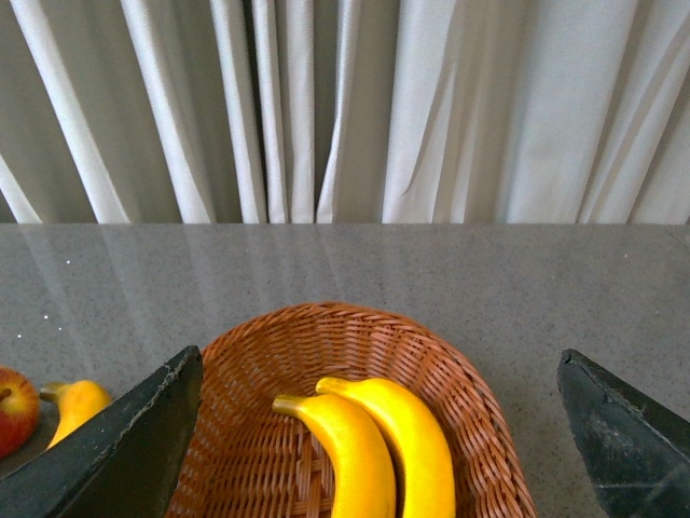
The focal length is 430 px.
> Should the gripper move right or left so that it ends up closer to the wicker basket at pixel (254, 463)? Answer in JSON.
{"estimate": "left"}
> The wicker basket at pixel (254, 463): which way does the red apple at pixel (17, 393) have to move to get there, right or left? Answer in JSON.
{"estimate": "right"}
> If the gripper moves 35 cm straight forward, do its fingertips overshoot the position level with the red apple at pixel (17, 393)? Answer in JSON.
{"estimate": true}
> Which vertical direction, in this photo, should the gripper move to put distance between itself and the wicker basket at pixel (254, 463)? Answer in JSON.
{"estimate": "up"}
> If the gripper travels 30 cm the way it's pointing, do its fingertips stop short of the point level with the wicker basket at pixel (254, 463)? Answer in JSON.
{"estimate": false}
